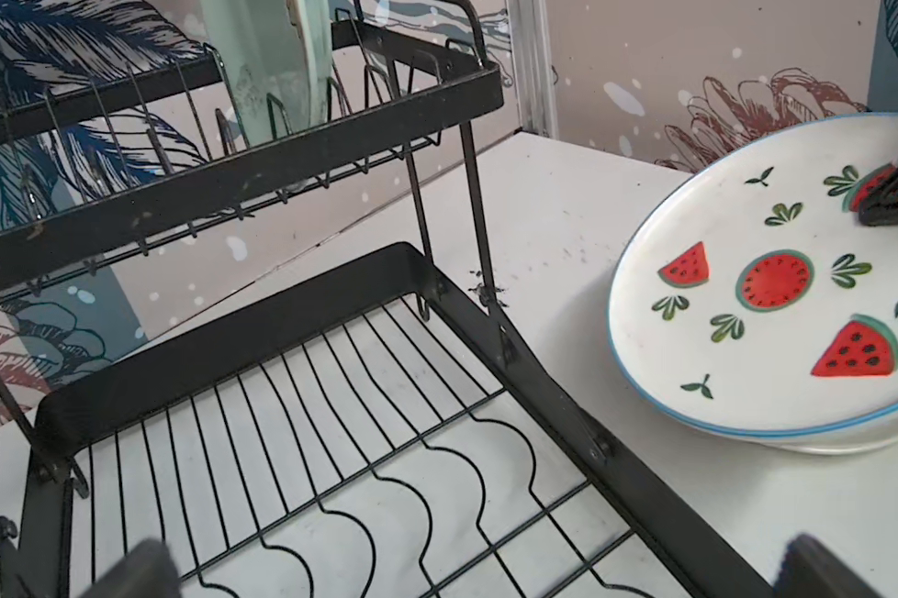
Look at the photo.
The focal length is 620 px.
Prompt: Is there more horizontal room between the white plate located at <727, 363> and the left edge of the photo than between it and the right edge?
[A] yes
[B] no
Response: A

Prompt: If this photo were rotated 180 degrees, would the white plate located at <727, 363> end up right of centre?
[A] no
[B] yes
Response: A

